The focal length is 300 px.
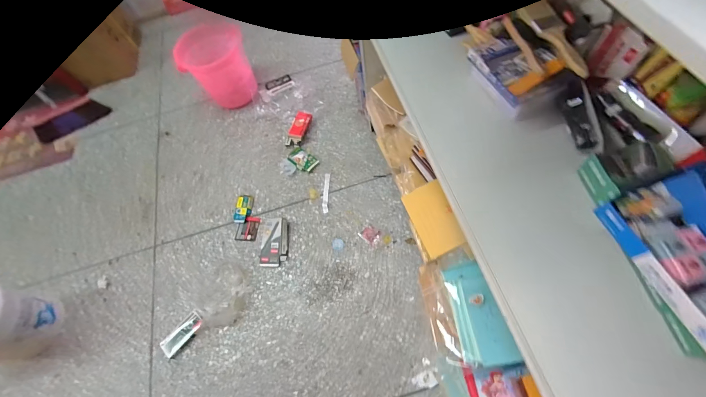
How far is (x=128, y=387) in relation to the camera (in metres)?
1.086

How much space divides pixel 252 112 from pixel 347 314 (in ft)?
3.544

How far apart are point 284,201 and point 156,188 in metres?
0.596

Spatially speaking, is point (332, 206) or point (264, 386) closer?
point (264, 386)

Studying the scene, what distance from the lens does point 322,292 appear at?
1.134 metres

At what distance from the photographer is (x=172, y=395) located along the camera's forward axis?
1.061 meters

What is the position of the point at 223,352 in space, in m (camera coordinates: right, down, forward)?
(-0.464, 0.553, 1.088)

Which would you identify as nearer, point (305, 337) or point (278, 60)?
point (305, 337)

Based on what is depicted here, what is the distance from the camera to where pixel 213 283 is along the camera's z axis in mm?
1182

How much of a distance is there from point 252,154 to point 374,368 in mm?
1041

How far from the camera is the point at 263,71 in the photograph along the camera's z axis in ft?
5.553

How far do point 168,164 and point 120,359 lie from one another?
81.8 centimetres

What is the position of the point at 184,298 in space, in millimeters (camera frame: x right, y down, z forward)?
(-661, 393, 1187)

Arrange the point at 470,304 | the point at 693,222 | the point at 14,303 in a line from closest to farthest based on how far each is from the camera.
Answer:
the point at 693,222
the point at 470,304
the point at 14,303

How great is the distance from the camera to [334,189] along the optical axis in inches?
51.87

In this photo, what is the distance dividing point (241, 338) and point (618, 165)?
117.9cm

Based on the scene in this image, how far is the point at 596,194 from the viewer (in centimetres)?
54.1

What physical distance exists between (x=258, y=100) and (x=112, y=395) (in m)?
1.331

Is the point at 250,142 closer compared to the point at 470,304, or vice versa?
the point at 470,304

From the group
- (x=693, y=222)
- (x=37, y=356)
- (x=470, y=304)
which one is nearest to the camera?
(x=693, y=222)

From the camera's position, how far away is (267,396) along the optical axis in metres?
1.016

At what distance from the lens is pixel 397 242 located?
1.183m

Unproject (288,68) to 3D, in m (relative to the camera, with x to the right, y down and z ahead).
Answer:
(-0.353, -0.706, 1.651)
